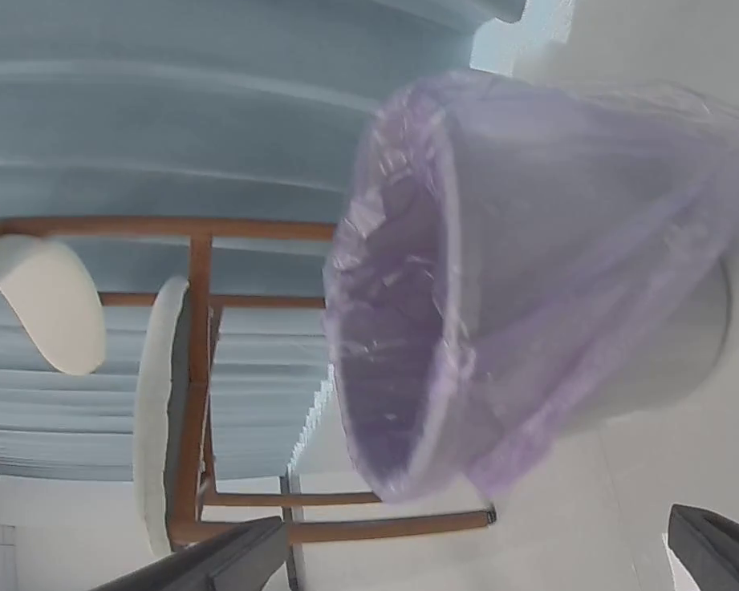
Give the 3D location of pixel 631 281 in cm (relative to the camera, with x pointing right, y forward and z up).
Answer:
(10.5, 14.5, 0.7)

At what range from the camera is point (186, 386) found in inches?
23.29

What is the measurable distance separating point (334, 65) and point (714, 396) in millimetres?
594

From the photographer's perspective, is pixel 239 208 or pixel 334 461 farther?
pixel 334 461

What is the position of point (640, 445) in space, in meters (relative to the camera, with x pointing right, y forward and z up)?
(0.234, 0.298, -0.134)

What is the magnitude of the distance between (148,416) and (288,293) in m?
0.546

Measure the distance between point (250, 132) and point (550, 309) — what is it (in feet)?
2.128

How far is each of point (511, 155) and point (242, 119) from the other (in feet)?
2.033

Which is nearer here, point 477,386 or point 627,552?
point 477,386

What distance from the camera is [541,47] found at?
0.472 metres

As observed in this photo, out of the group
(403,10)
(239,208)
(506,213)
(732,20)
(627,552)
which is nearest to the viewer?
(506,213)

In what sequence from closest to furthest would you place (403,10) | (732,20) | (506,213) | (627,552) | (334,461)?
(506,213) < (732,20) < (627,552) < (403,10) < (334,461)

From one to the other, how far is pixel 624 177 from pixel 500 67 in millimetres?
521

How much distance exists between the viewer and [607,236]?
0.142m

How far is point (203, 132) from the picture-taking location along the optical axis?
0.652 meters

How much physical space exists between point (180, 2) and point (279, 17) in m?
0.133

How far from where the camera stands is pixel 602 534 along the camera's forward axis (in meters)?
0.326

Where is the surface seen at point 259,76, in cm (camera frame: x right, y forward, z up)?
(-15.7, 53.4, 28.9)

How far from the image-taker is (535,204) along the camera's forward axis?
144 mm

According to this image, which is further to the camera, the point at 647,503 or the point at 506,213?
the point at 647,503

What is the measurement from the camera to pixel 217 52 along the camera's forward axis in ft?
1.677

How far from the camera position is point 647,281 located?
14.6 cm

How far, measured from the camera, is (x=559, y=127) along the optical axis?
0.154 m
